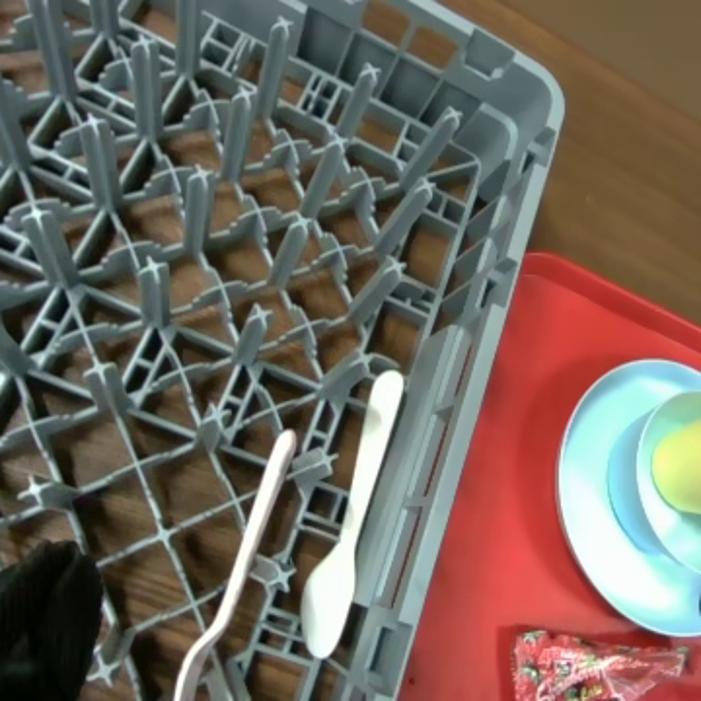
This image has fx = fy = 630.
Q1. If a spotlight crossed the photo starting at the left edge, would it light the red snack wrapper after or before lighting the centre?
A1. After.

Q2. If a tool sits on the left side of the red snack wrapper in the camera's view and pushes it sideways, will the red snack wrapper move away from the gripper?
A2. Yes.

